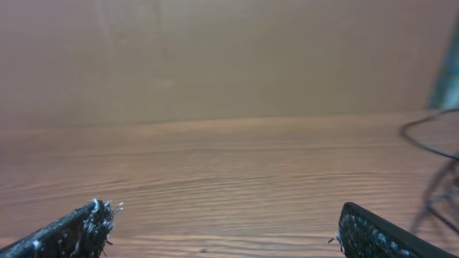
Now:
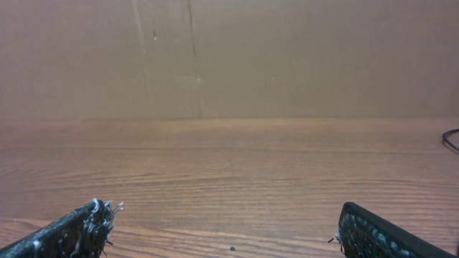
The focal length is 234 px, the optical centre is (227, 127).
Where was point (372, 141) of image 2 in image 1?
[339, 137]
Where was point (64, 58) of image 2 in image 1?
[24, 63]
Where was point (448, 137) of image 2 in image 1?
[406, 131]
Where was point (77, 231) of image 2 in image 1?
on the gripper
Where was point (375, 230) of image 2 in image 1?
on the gripper
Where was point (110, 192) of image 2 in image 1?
[78, 202]
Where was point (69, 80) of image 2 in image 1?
[31, 86]
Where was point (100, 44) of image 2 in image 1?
[64, 47]
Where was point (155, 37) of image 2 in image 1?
[122, 40]
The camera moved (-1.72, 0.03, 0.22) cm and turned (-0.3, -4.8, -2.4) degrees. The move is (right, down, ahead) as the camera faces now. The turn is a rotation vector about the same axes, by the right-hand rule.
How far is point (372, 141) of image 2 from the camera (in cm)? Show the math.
Same point in image 1: (339, 137)
Lens distortion: small
Corrected for the turn = (339, 137) rotated by (0.3, 4.8, 2.4) degrees = (364, 142)
Disparity in x = 364 - 372 = -8 px, too small to triangulate
Depth ~ 48.6 cm
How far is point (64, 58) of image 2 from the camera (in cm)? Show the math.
Same point in image 1: (24, 63)
Lens distortion: small
Corrected for the turn = (24, 63) rotated by (0.3, 4.8, 2.4) degrees = (58, 58)
Disparity in x = 58 - 64 = -6 px, too small to triangulate
Depth ~ 63.9 cm
